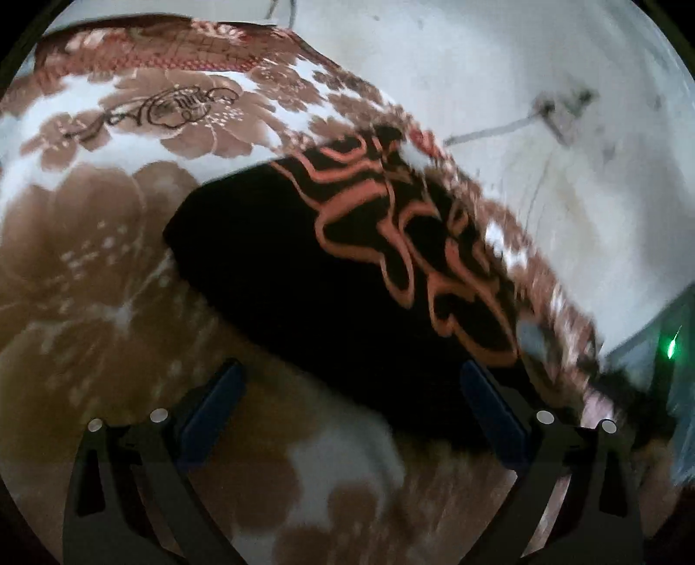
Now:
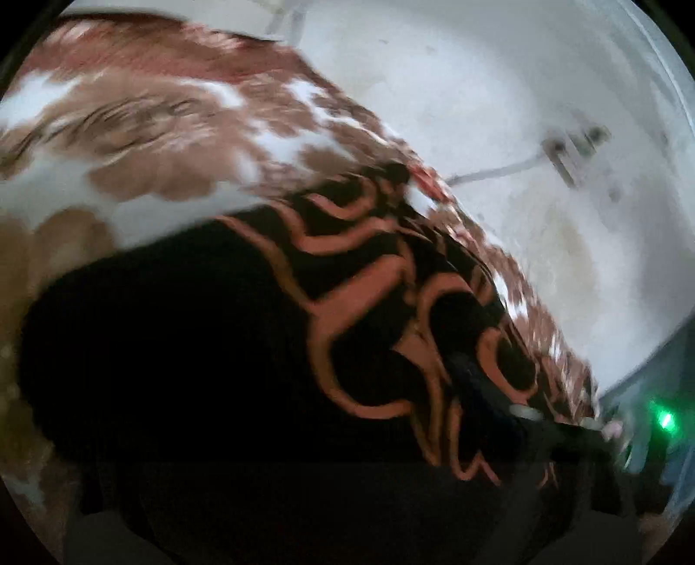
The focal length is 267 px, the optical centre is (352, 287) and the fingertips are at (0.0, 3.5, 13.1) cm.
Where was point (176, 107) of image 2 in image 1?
[209, 93]
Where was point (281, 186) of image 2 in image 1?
[298, 147]
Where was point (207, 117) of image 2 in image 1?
[235, 100]
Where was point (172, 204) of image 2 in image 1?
[226, 159]
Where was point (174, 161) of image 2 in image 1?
[221, 133]
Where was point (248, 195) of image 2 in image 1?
[277, 153]
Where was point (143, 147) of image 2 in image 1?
[195, 124]
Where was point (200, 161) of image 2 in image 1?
[238, 132]
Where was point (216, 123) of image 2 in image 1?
[243, 104]
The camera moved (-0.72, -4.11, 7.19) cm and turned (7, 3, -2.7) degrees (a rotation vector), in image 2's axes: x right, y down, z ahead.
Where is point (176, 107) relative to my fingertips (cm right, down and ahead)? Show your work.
Match in image 1: (209, 93)
Lens distortion: too large to triangulate
Depth by eye ≈ 16.7 cm
Right of the camera ≈ -16.7 cm
Down from the camera ≈ -17.1 cm
Offset = (right, down, depth) - fingertips = (-16.7, -17.1, 16.7) - (0.0, 3.5, 13.1) = (-16.7, -20.6, 3.6) cm
Would closing now pinch that exact spot? no
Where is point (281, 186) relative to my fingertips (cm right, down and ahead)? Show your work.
Match in image 1: (298, 147)
Lens distortion: large, but it has little effect on this depth
Corrected for the turn = (298, 147) rotated by (-7, -3, 2.7) degrees = (292, 182)
Shift in x = 292 - 281 = 11 px
Pixels from centre = 292 - 352 = -60 px
Depth = (focal length × move right - pixels from centre × move ahead) / shift = (267 × (-0.72) - (-60) × 7.19) / 11 = (-192.24 - (-431.4)) / 11 = 239.16 / 11 = 21.7 cm
Right of the camera ≈ -6.3 cm
Down from the camera ≈ -8.9 cm
Offset = (right, down, depth) - fingertips = (-6.3, -8.9, 21.7) - (0.0, 3.5, 13.1) = (-6.3, -12.4, 8.6) cm
Would closing now pinch that exact spot? no
